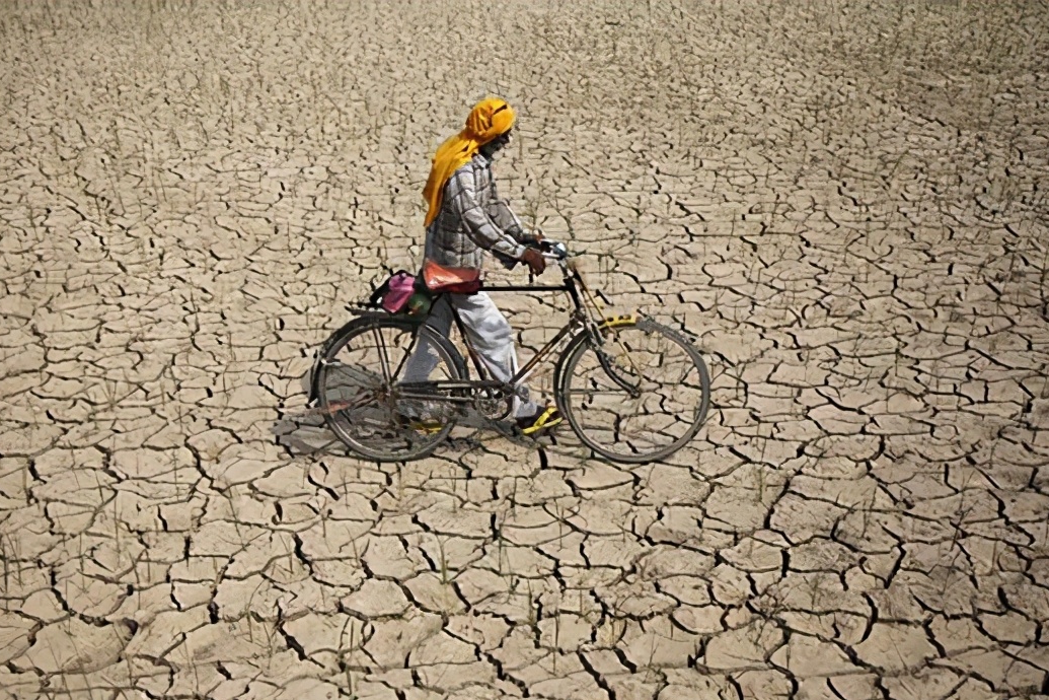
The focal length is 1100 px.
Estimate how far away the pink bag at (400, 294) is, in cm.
453.5
